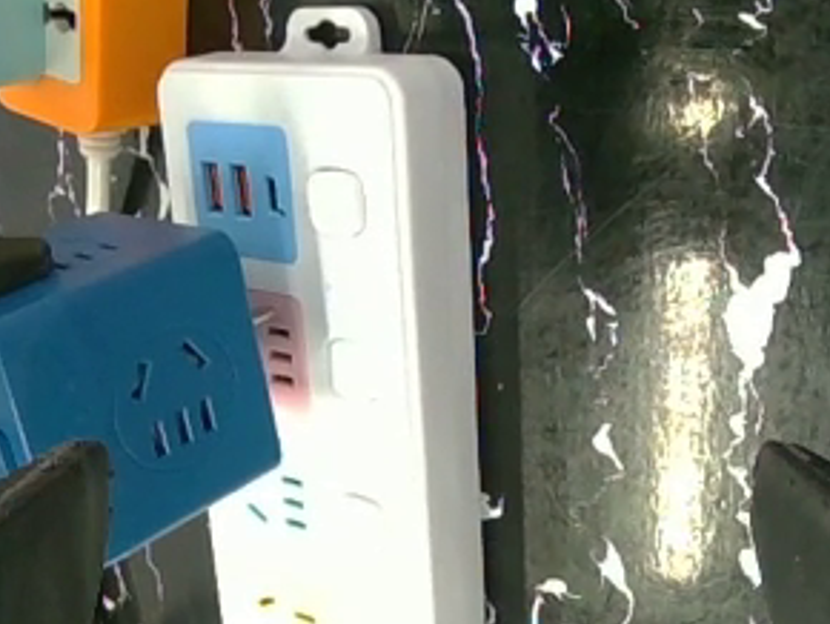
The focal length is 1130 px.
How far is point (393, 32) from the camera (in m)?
0.274
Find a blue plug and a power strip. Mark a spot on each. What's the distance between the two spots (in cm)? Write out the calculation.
Blue plug: at (127, 350), depth ~ 22.8 cm
Power strip: at (324, 150), depth ~ 25.7 cm
Gap in the image plane ~ 5.9 cm
Depth gap = 25.7 - 22.8 = 2.9 cm
Distance = sqrt(gap in the image plane**2 + depth gap**2) = sqrt(5.9**2 + 2.9**2) = 6.6 cm
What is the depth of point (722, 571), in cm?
26.3
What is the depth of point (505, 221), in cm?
27.1
